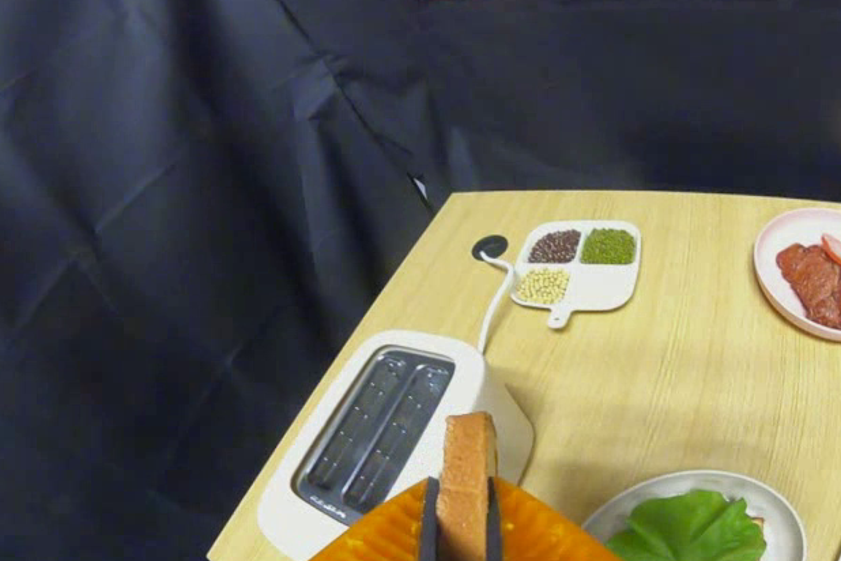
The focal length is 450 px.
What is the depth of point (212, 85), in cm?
66.5
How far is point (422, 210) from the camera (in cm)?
105.1
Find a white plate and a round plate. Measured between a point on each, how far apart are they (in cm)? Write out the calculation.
White plate: pixel (604, 282), depth ≈ 50.3 cm
Round plate: pixel (785, 541), depth ≈ 22.9 cm
Gap in the image plane ≈ 25.7 cm
Depth gap = 50.3 − 22.9 = 27.4 cm
Total distance = √(gap in the image plane² + depth gap²) = √(25.7² + 27.4²) = 37.6 cm
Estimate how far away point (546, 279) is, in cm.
54.0
